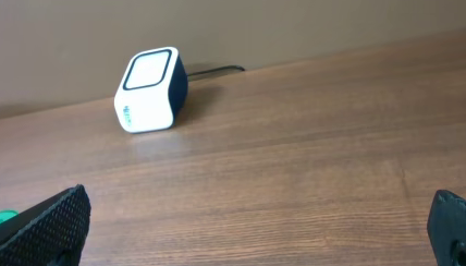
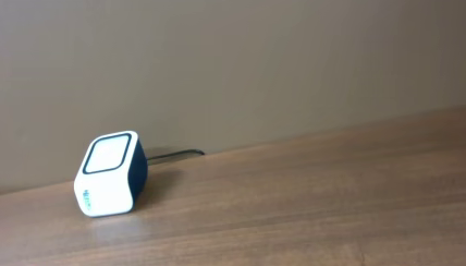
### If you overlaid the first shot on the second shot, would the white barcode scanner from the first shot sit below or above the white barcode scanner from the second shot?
above

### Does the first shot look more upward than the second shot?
no

